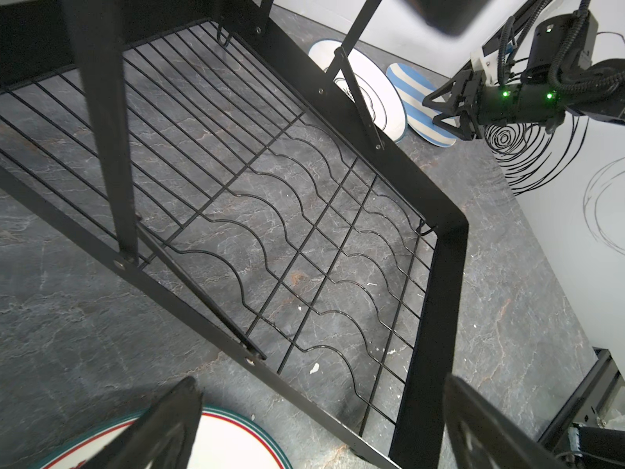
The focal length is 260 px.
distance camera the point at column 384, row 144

13.0in

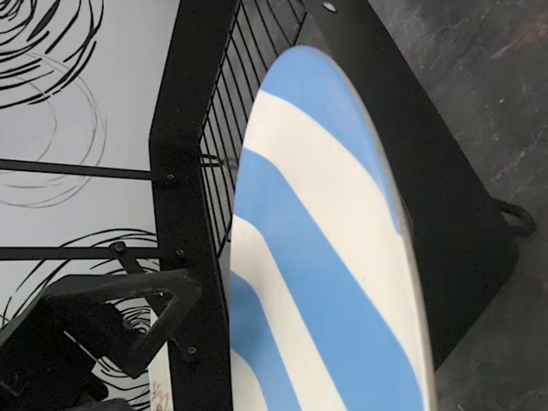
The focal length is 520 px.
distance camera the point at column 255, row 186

8.9in

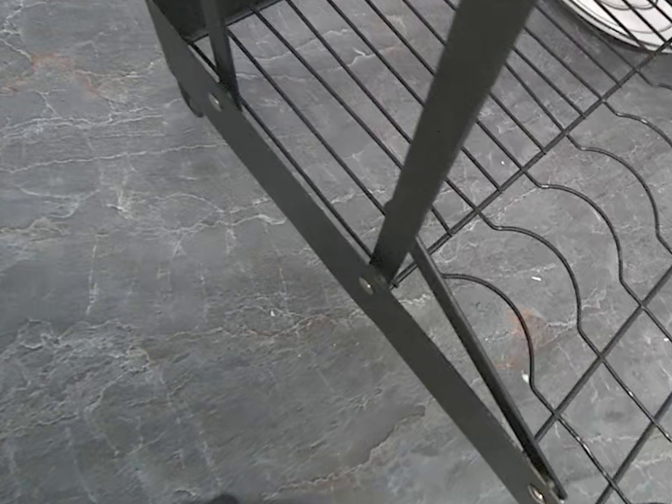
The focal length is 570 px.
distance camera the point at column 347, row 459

10.1in

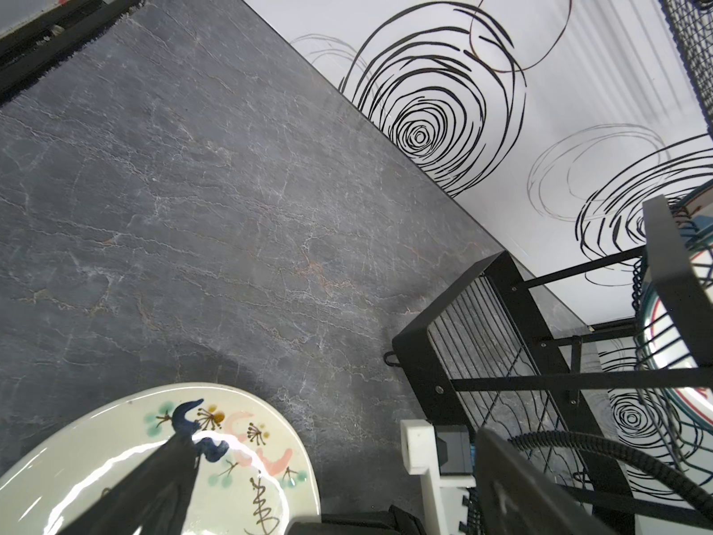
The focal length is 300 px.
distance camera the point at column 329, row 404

11.2in

